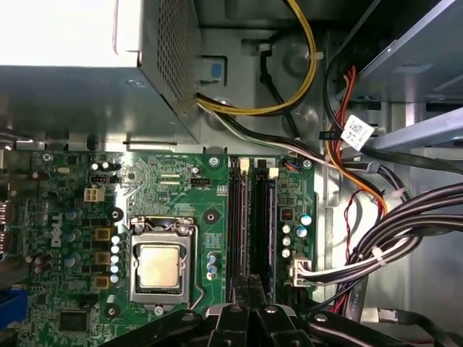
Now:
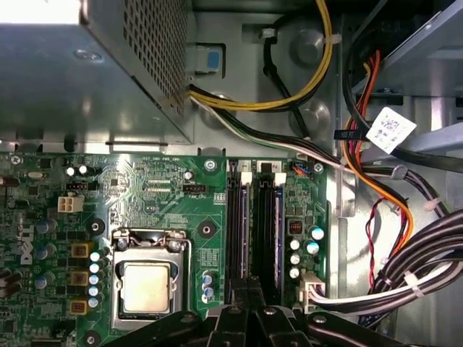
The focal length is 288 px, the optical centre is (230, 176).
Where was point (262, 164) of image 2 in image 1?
[259, 160]
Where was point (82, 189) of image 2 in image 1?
[105, 181]
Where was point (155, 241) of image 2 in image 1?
[167, 227]
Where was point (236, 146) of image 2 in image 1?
[236, 145]
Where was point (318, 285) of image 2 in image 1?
[305, 262]
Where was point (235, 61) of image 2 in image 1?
[235, 71]
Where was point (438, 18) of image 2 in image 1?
[395, 44]
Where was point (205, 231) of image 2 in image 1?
[210, 218]
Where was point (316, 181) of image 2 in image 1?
[305, 175]
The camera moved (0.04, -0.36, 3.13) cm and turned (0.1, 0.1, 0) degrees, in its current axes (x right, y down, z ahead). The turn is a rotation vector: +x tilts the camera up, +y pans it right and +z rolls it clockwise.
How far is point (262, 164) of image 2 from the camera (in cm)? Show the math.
Same point in image 1: (259, 160)
Lens distortion: small
With the camera's turn undone = (259, 160) rotated by (-0.1, -0.1, 0) degrees = (258, 161)
Parallax in x = 258 - 262 = -4 px, too small to triangulate
Estimated depth ≈ 18.3 cm
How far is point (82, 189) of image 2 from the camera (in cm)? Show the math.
Same point in image 1: (105, 181)
Lens distortion: small
With the camera's turn undone = (105, 181) rotated by (-0.1, -0.1, 0) degrees = (104, 182)
Parallax in x = 104 - 82 = 22 px
Pixels from centre = 104 - 230 = -126 px
Depth = (focal length × move right - pixels from centre × move ahead) / parallax = (288 × 0.04 - (-126) × 3.13) / 22 = (11.52 - (-394.38)) / 22 = 405.9 / 22 = 18.4 cm
